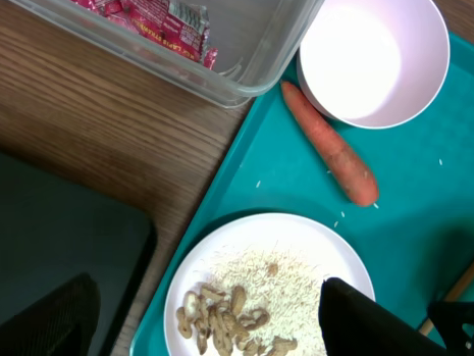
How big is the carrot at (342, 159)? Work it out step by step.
Physical size ≈ 12.5 cm
Endpoints: (290, 83), (372, 203)
Apparent size = √((372 − 290)² + (203 − 83)²) = 145 px
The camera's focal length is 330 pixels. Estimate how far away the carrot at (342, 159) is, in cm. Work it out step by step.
Depth = focal length × physical size ÷ apparent size = 330 × 12.5 ÷ 145 = 28.4 cm
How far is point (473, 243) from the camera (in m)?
0.314
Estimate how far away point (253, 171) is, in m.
0.298
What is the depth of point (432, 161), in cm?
30.8
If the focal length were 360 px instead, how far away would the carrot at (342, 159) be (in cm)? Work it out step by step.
Depth = focal length × physical size ÷ apparent size = 360 × 12.5 ÷ 145 = 31.0 cm
